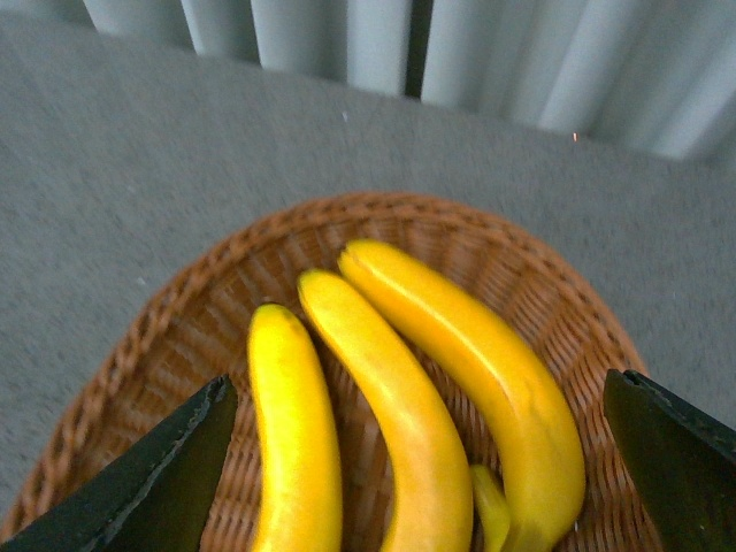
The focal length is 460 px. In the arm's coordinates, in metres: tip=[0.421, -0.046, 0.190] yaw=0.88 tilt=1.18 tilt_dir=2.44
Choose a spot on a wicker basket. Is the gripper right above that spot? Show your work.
Wicker basket: pixel (185, 339)
Spot straight below the gripper: (372, 524)
Gap right in the image: about -0.101 m
Gap up in the image: about 0.079 m
Image right, in the arm's axes = (cos(yaw), sin(yaw)) = (cos(0.88), sin(0.88)) = (0.637, 0.771)
Image up, in the arm's axes = (-sin(yaw), cos(yaw)) = (-0.771, 0.637)
Move = gap right * image right + gap up * image up = -0.101 * (0.637, 0.771) + 0.079 * (-0.771, 0.637) = (-0.125, -0.028) m
Target = tip + move = (0.421, -0.046) + (-0.125, -0.028) = (0.296, -0.074) m
Length of the move = sqrt((-0.125)^2 + (-0.028)^2) = 0.128 m
Lined up (within 0.02 m)? 0.128 >= 0.02, so no
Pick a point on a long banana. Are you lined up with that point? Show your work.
Long banana: pixel (300, 518)
Spot straight below the gripper: (372, 524)
Gap right in the image: about -0.032 m
Gap up in the image: about -0.005 m
Image right, in the arm's axes = (cos(yaw), sin(yaw)) = (cos(0.88), sin(0.88)) = (0.637, 0.771)
Image up, in the arm's axes = (-sin(yaw), cos(yaw)) = (-0.771, 0.637)
Move = gap right * image right + gap up * image up = -0.032 * (0.637, 0.771) + (-0.005) * (-0.771, 0.637) = (-0.017, -0.028) m
Target = tip + move = (0.421, -0.046) + (-0.017, -0.028) = (0.404, -0.074) m
Length of the move = sqrt((-0.017)^2 + (-0.028)^2) = 0.033 m
Lined up (within 0.02 m)? 0.033 >= 0.02, so no
